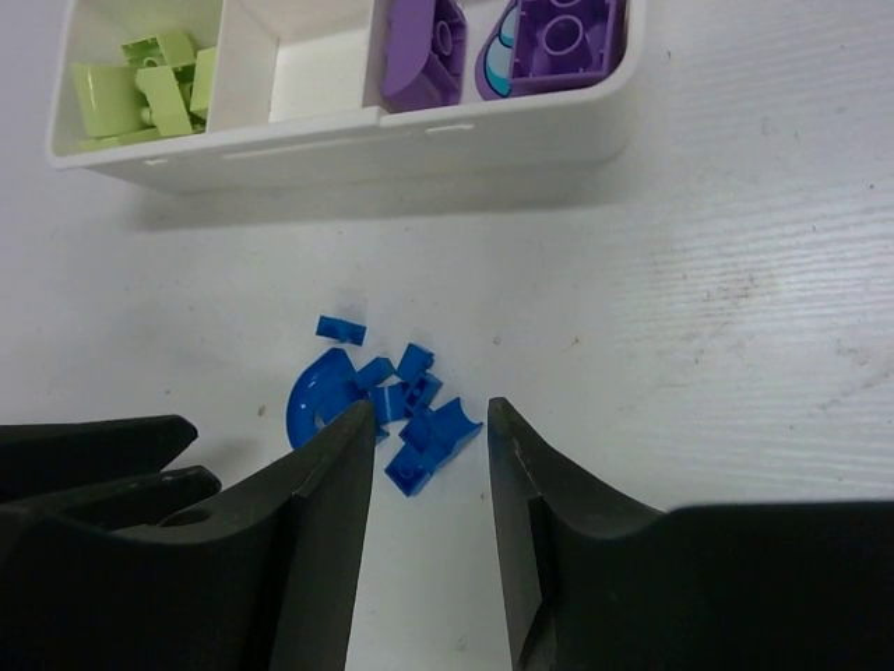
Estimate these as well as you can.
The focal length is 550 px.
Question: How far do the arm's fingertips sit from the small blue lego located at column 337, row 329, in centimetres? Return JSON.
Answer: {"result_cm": 11.2}

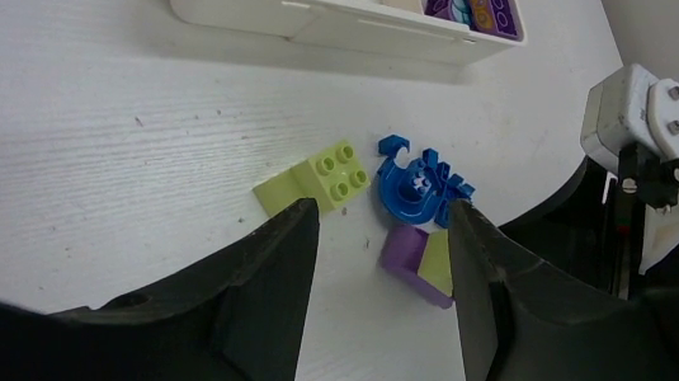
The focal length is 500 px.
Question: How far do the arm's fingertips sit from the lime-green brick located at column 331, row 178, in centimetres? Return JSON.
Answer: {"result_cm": 13.1}

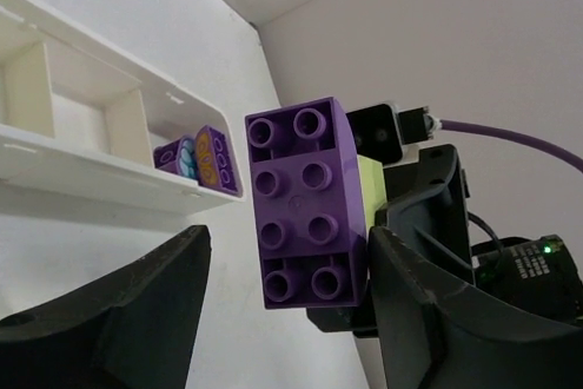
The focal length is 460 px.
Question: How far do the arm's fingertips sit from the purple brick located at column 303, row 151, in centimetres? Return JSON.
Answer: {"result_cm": 2.7}

